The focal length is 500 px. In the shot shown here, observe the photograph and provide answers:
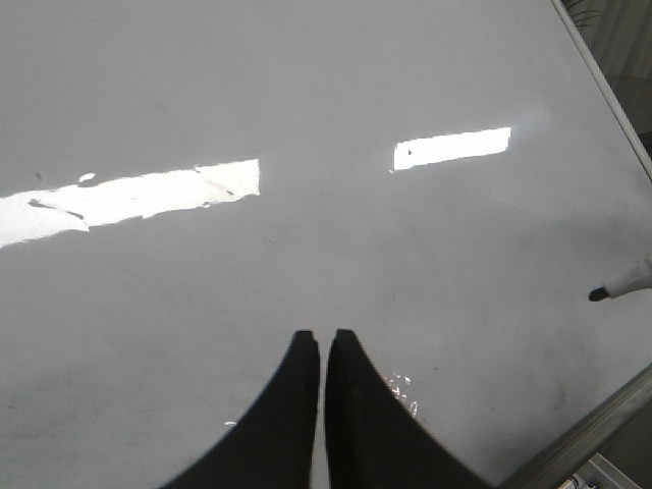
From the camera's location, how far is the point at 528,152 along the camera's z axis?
413 mm

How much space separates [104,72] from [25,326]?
12.3 centimetres

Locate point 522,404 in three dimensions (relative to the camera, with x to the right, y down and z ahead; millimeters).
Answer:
(119, 110, 308)

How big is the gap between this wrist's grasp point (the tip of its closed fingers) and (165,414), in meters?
0.122

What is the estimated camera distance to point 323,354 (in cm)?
9.9

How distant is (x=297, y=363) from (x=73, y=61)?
21.0 cm

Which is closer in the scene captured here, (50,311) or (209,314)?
(50,311)

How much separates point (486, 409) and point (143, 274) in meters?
0.205

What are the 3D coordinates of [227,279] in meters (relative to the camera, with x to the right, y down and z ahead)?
(-0.048, 0.027, 0.243)

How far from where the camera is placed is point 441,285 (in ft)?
1.017

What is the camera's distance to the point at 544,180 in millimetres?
412

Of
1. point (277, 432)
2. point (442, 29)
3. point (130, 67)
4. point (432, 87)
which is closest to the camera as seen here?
point (277, 432)

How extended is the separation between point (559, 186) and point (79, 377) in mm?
377

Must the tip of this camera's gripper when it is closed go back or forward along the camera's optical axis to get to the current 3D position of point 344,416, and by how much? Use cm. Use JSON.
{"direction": "back", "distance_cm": 3.6}

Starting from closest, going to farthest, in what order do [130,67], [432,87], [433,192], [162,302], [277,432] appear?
[277,432]
[162,302]
[130,67]
[433,192]
[432,87]

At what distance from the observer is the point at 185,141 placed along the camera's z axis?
25.6 cm

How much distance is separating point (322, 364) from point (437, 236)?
131 millimetres

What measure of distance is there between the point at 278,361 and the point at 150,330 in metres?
0.061

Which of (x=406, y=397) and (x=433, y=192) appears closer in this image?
(x=406, y=397)

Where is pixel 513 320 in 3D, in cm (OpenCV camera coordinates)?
(12.3, 6.3, 33.2)

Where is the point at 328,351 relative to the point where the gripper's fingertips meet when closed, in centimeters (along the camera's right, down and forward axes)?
(0.1, -0.8, -1.6)

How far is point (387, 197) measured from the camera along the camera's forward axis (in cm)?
31.3

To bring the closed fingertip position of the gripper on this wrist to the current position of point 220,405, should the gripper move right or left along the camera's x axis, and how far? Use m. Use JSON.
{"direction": "left", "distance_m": 0.046}

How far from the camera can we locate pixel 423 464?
0.066 meters

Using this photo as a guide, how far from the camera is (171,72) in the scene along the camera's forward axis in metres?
0.264

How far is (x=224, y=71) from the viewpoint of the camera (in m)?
0.282

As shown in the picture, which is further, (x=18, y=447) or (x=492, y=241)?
(x=492, y=241)
